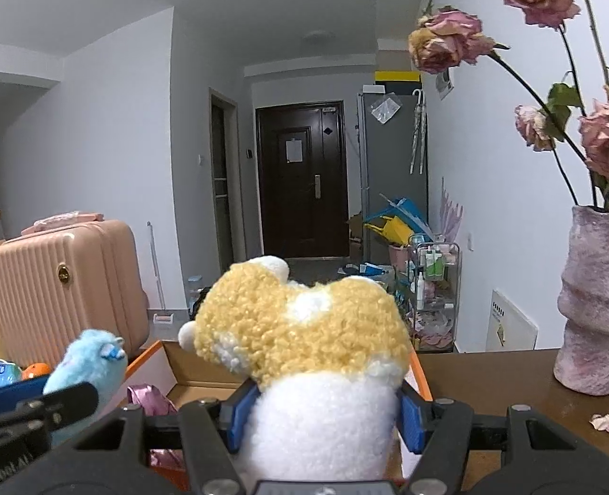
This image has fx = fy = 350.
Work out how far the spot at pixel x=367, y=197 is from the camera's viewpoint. Around 2.883 m
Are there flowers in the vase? Yes, there are.
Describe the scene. A gripper is at a yellow-and-white plush toy in front of an open box on a brown table. A pink suitcase and a fluffy blue toy are on the left, and a vase of pink flowers is on the right. Behind them are white walls, a dark door and a cluttered storage rack.
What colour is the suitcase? The suitcase is pink.
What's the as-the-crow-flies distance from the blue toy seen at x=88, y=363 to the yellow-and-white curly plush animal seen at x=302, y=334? Around 0.133 m
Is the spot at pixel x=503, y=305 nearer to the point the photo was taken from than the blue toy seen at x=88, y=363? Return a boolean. False
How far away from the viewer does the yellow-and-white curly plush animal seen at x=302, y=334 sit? Around 0.121 m
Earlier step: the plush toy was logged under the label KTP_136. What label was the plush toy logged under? The plush toy was logged under KTP_136.
